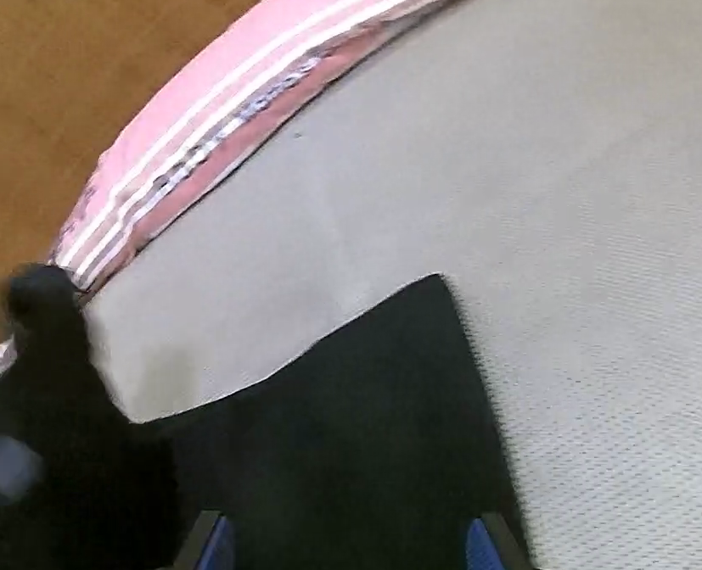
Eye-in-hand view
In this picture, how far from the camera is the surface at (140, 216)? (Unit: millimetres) 525 millimetres
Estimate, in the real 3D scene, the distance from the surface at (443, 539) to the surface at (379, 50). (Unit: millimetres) 432 millimetres
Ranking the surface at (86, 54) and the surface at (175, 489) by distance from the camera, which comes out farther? The surface at (86, 54)
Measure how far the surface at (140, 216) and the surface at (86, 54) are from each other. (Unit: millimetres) 256 millimetres
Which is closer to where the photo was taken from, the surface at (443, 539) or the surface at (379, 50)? The surface at (443, 539)
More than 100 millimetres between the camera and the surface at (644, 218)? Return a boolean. True
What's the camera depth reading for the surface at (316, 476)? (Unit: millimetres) 233 millimetres
